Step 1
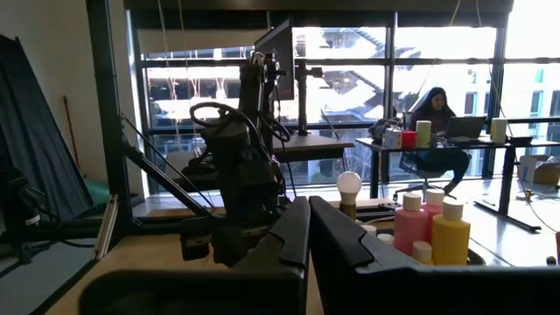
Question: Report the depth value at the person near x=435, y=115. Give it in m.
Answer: approximately 2.75 m

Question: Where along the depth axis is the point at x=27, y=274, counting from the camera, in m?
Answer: approximately 2.05 m

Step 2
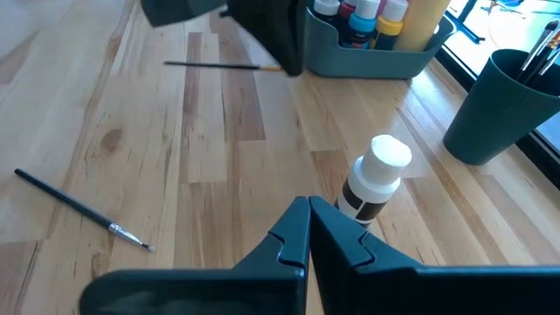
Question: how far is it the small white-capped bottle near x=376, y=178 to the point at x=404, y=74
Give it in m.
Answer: approximately 0.28 m

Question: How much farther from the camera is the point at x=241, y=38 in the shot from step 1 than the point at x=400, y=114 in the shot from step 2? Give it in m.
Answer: 3.02 m

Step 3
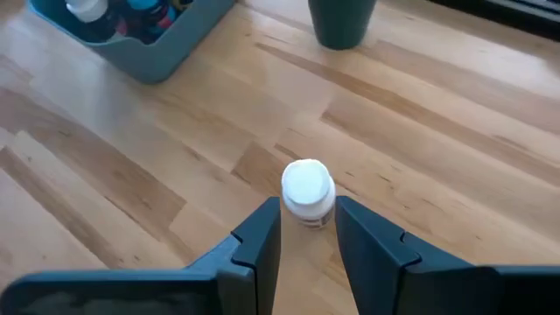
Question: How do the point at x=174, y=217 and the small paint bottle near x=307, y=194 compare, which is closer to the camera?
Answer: the small paint bottle near x=307, y=194

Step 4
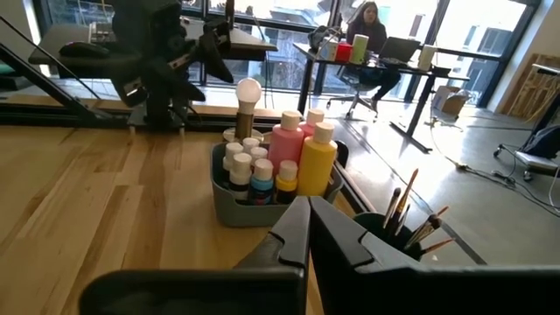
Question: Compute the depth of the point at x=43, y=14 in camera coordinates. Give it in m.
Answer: approximately 2.80 m

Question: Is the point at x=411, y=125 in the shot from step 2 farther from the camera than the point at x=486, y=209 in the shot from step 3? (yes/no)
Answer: yes

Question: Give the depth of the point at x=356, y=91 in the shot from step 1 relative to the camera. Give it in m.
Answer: approximately 3.58 m

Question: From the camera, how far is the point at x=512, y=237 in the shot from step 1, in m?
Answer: approximately 2.41 m

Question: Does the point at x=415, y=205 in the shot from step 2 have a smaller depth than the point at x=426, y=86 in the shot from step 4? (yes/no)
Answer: yes

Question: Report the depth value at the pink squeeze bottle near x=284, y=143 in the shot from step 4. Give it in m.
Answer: approximately 0.43 m

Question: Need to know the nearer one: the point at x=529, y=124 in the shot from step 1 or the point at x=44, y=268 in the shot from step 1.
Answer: the point at x=44, y=268 in the shot from step 1

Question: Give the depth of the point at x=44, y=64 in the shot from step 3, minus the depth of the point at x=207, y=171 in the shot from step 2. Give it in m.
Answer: 0.09 m

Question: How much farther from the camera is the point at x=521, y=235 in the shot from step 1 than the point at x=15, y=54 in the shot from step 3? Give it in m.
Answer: 2.05 m

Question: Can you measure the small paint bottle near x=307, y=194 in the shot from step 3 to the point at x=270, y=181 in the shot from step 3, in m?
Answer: approximately 0.11 m

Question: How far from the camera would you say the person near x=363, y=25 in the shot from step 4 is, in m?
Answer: approximately 2.64 m

